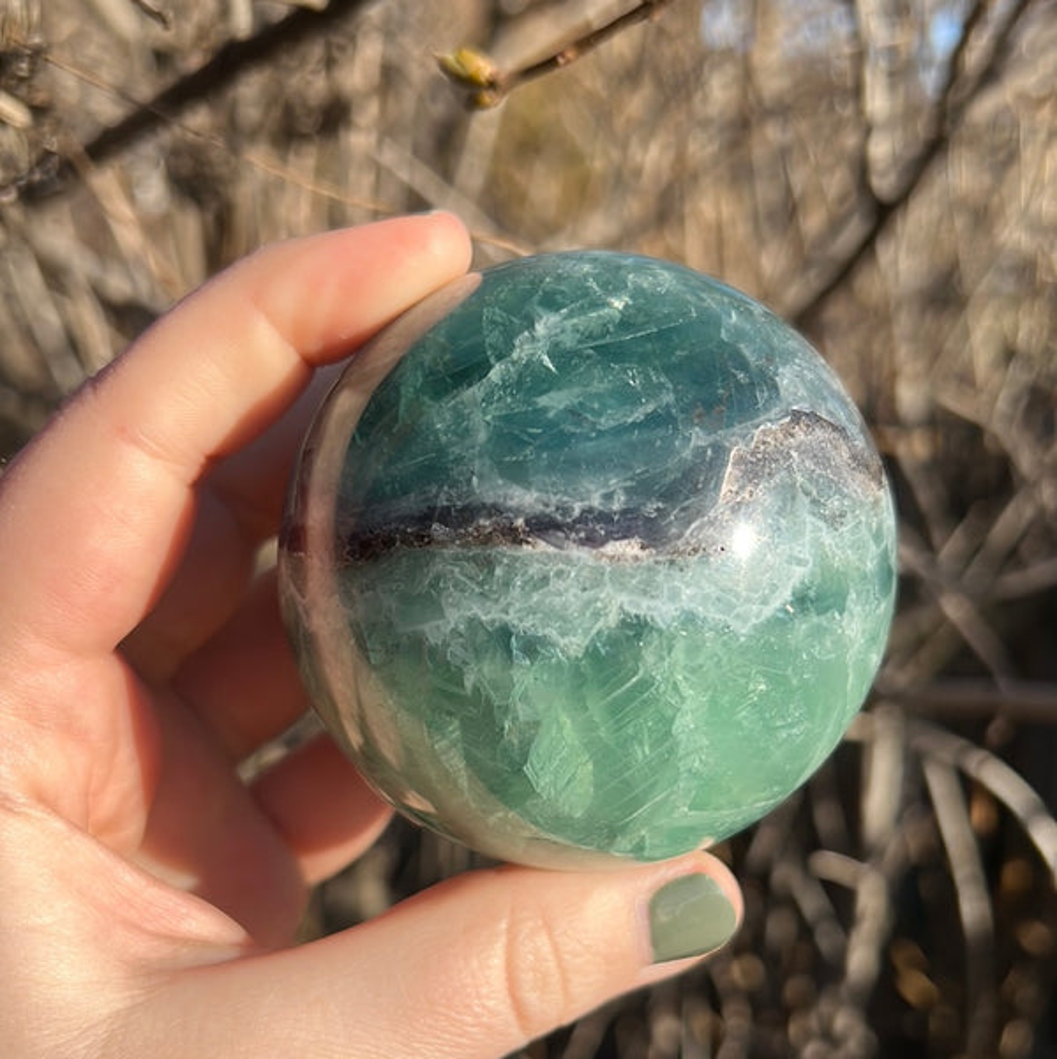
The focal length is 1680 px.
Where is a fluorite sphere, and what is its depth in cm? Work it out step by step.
Location: (586, 560)
Endpoints: (390, 798), (782, 327)
Size in the image = sqrt((782 - 390)^2 + (798 - 327)^2) = 613 px
Real size ≈ 7.6 cm
Distance = focal length * real size / size in the image = 1680 * 7.6 / 613 = 20.8 cm
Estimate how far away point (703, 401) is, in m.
0.208
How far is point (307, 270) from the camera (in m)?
0.243
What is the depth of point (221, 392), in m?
0.242
